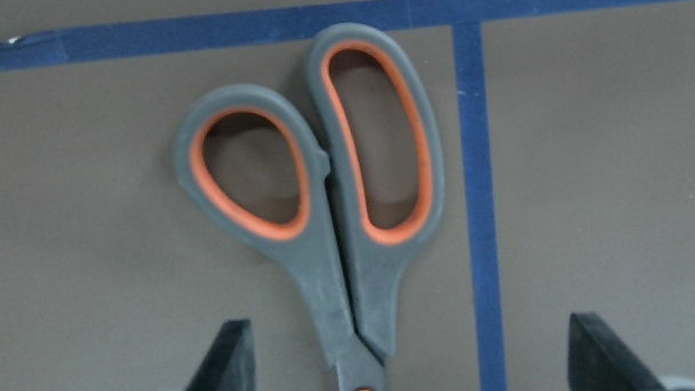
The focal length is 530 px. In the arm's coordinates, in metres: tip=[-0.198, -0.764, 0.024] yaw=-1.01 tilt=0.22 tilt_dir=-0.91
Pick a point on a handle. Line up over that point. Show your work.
Handle: pixel (380, 252)
Where the gripper would land: (396, 313)
Error right in the picture ≈ -0.006 m
Error up in the picture ≈ 0.022 m
Picture right, in the arm's axes = (cos(yaw), sin(yaw)) = (cos(-1.01), sin(-1.01)) = (0.532, -0.847)
Picture up, in the arm's axes = (-sin(yaw), cos(yaw)) = (0.847, 0.532)
Move = error right · picture right + error up · picture up = -0.006 · (0.532, -0.847) + 0.022 · (0.847, 0.532) = (0.015, 0.017) m
Goal = tip + move = (-0.198, -0.764) + (0.015, 0.017) = (-0.183, -0.747) m
Length of the move = √(0.015² + 0.017²) = 0.023 m
Lined up already (within 0.02 m)? 0.023 ≥ 0.02, so no
